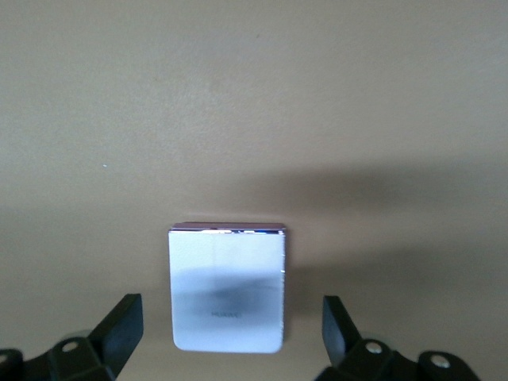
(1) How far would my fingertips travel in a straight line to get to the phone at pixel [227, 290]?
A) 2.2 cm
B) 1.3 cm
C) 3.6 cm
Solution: C)
